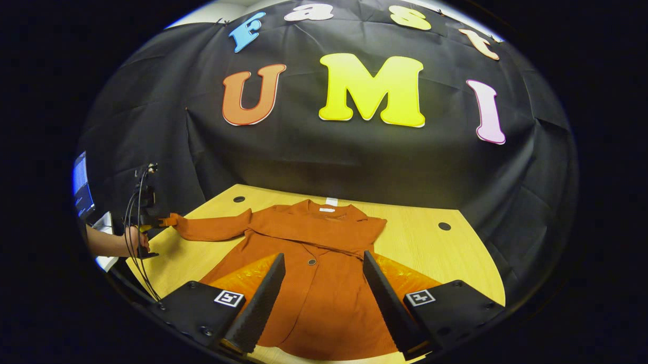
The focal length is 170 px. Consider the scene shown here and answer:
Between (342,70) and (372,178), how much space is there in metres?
0.47

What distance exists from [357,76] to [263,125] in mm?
411

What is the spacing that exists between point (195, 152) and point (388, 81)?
991 mm

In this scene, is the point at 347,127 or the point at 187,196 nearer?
the point at 347,127

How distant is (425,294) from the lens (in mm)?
62

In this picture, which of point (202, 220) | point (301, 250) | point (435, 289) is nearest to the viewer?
point (435, 289)

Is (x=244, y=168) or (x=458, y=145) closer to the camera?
(x=458, y=145)

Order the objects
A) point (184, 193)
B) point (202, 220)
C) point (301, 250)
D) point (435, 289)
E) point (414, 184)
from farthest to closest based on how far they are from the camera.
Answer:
point (184, 193) → point (414, 184) → point (202, 220) → point (301, 250) → point (435, 289)

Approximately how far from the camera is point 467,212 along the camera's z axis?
0.58 meters

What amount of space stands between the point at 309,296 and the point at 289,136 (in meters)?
0.57

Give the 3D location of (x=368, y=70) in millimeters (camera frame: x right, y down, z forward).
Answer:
(154, -439, 450)

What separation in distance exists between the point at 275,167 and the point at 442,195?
723 mm

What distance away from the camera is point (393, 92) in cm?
45.9

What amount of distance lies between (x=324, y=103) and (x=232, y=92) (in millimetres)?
442

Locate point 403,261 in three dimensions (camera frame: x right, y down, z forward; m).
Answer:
(0.213, 0.240, 0.368)

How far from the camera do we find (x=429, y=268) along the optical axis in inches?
12.96

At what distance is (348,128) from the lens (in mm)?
544

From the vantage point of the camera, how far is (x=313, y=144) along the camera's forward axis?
59.7 centimetres

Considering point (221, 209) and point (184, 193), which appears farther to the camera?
point (184, 193)

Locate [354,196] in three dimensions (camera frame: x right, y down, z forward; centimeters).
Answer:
(12.8, 6.7, 69.4)

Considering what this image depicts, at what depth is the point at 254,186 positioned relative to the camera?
0.81 m

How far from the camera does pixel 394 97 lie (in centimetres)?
46.4

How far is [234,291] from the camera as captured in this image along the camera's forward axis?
6.8 cm
